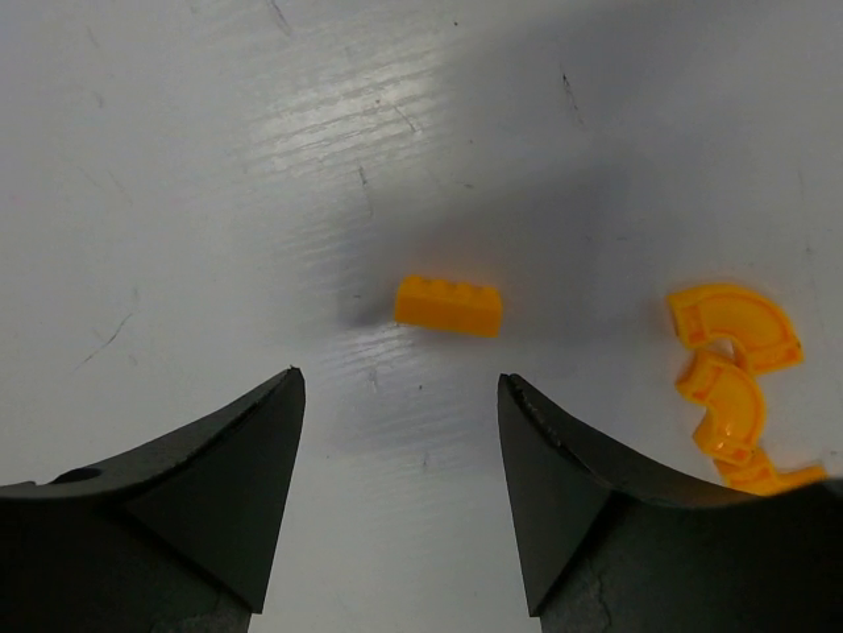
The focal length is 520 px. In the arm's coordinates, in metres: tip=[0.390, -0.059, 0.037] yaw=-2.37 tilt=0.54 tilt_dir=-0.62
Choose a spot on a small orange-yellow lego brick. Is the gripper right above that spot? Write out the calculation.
Small orange-yellow lego brick: at (464, 309)
Going straight down, the gripper lands at: (411, 343)
Gap right in the image ≈ 0.017 m
Gap up in the image ≈ 0.017 m
Image right, in the arm's axes = (cos(yaw), sin(yaw)) = (cos(-2.37), sin(-2.37)) = (-0.717, -0.697)
Image up, in the arm's axes = (-sin(yaw), cos(yaw)) = (0.697, -0.717)
Move = gap right × image right + gap up × image up = 0.017 × (-0.717, -0.697) + 0.017 × (0.697, -0.717) = (0.000, -0.024) m
Goal = tip + move = (0.390, -0.059) + (0.000, -0.024) = (0.390, -0.083) m
Distance to move = √(0.000² + (-0.024)²) = 0.024 m
Lined up (within 0.02 m)? 0.024 ≥ 0.02, so no
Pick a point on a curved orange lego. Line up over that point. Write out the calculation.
Curved orange lego: at (715, 310)
Going straight down, the gripper lands at: (411, 343)
Gap right in the image ≈ 0.093 m
Gap up in the image ≈ 0.017 m
Image right, in the arm's axes = (cos(yaw), sin(yaw)) = (cos(-2.37), sin(-2.37)) = (-0.717, -0.697)
Image up, in the arm's axes = (-sin(yaw), cos(yaw)) = (0.697, -0.717)
Move = gap right × image right + gap up × image up = 0.093 × (-0.717, -0.697) + 0.017 × (0.697, -0.717) = (-0.055, -0.077) m
Goal = tip + move = (0.390, -0.059) + (-0.055, -0.077) = (0.335, -0.136) m
Distance to move = √((-0.055)² + (-0.077)²) = 0.095 m
Already lined up (within 0.02 m)? 0.095 ≥ 0.02, so no
